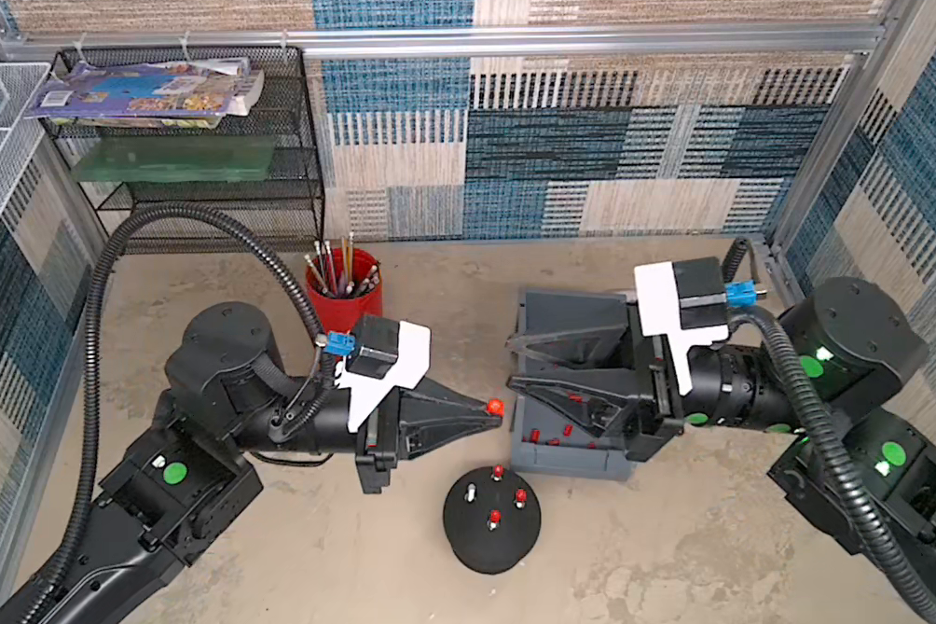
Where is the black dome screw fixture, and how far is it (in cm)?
(493, 515), 78.4 cm
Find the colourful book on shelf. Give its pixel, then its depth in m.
(185, 92), 0.836 m
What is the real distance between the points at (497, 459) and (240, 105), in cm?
56.4
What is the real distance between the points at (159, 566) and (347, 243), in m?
0.622
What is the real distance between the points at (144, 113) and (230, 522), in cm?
52.2
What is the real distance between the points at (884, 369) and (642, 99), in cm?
76.8
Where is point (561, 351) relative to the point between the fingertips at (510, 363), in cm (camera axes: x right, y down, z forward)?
3.9, -0.7, 2.5
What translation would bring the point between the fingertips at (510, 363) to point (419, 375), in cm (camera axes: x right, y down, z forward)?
-6.1, 0.5, -3.0
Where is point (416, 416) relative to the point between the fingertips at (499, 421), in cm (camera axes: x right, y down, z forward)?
-6.1, -0.8, -2.9
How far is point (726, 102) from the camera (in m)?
1.064
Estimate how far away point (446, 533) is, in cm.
85.2
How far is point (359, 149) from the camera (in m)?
1.125
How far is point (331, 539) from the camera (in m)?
0.907
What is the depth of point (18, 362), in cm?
101.2
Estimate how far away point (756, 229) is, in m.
1.274
